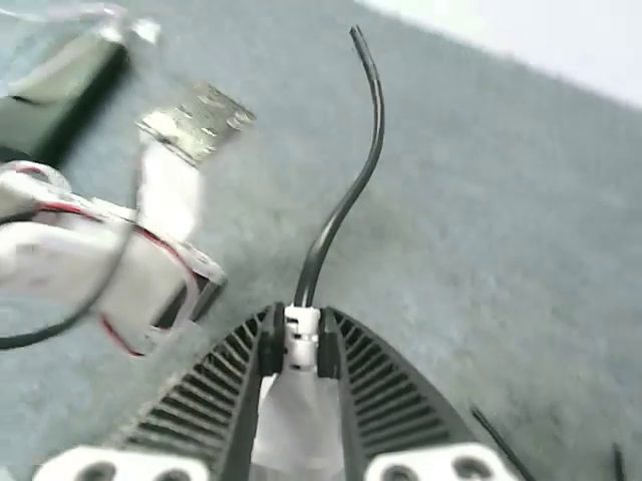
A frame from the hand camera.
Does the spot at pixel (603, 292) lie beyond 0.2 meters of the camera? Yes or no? yes
